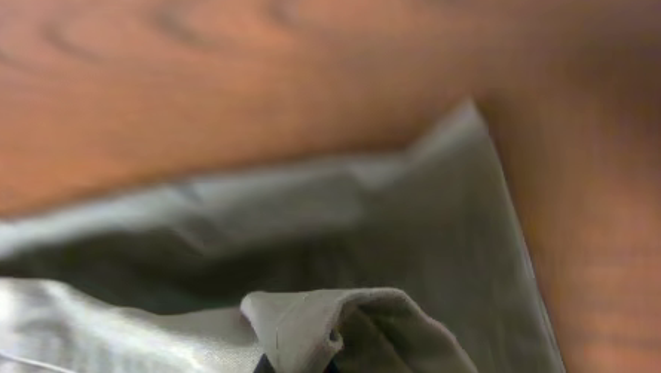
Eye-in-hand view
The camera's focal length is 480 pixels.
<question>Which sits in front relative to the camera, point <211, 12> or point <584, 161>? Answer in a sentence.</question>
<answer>It's point <584, 161>.</answer>
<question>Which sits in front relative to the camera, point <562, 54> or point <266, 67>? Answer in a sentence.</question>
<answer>It's point <562, 54>.</answer>
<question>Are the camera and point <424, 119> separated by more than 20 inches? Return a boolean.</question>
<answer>false</answer>
